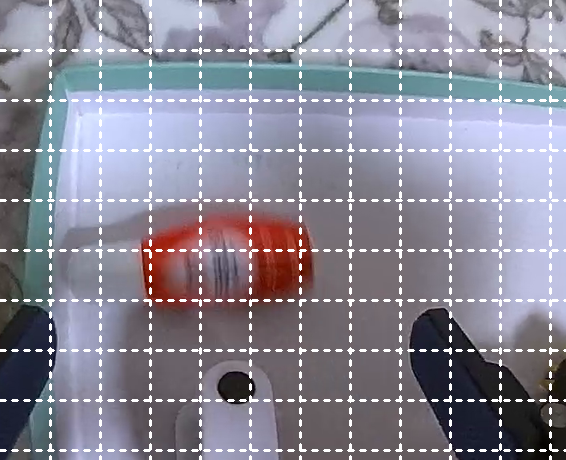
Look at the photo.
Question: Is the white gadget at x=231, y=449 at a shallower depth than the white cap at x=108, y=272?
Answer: yes

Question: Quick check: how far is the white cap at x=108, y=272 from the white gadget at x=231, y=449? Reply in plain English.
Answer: They're about 6.5 cm apart.

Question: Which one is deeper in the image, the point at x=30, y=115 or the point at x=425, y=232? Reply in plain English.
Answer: The point at x=425, y=232 sits farther back.

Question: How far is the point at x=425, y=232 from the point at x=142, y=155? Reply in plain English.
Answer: It's about 11.1 cm.

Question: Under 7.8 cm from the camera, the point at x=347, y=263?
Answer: no

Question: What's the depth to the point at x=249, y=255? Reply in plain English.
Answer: Its depth is about 14.9 cm.

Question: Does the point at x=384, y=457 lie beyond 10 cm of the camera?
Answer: yes

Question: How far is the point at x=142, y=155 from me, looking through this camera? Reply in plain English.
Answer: That's 16.7 cm.

